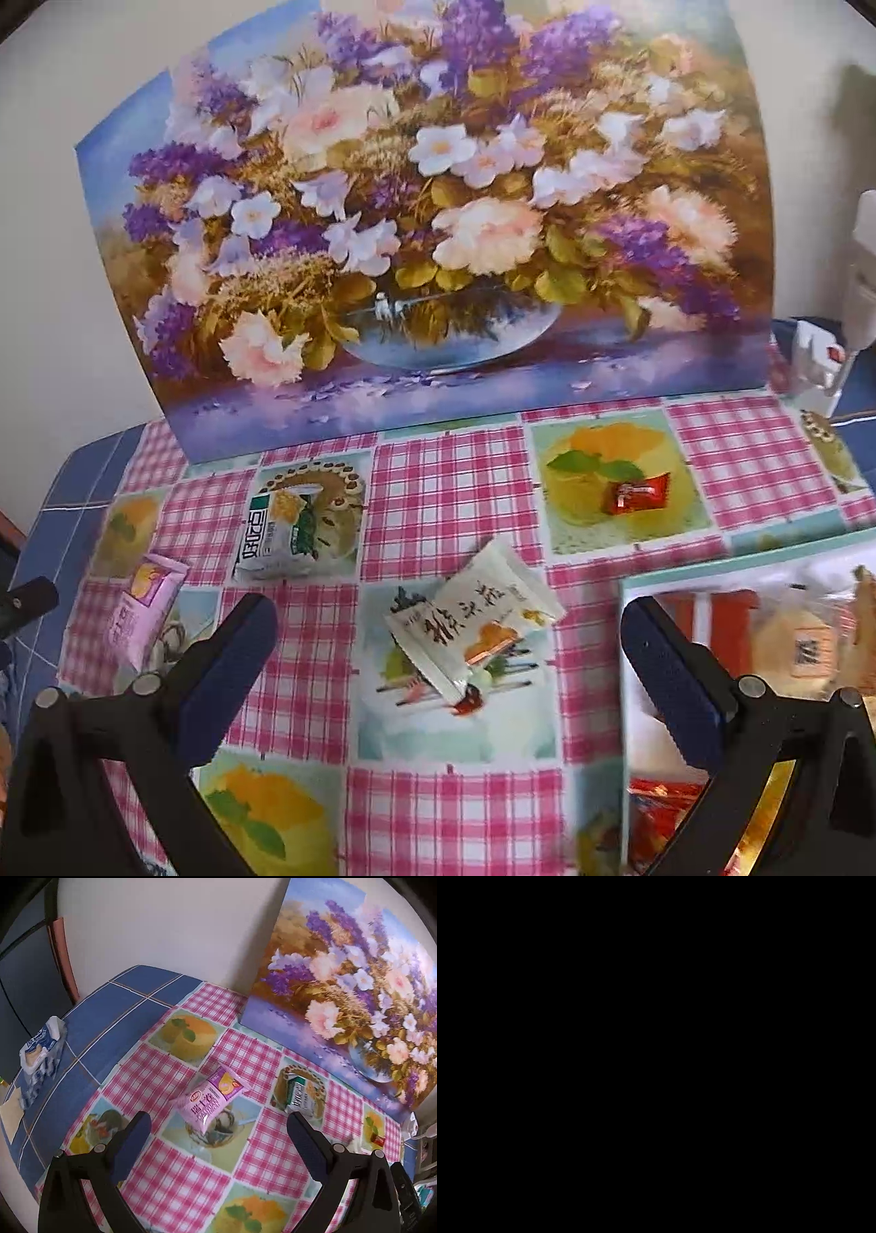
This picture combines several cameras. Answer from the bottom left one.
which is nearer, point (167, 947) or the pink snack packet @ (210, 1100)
The pink snack packet @ (210, 1100) is closer to the camera.
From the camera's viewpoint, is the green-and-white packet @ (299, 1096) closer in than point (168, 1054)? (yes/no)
Yes
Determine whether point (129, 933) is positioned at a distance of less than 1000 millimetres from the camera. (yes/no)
Yes
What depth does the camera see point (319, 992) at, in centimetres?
Point (319, 992) sits about 24.2 centimetres away.
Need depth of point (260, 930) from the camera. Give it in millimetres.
About 277 millimetres from the camera.
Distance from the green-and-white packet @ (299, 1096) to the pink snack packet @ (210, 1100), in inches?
Looks like 5.7 inches.
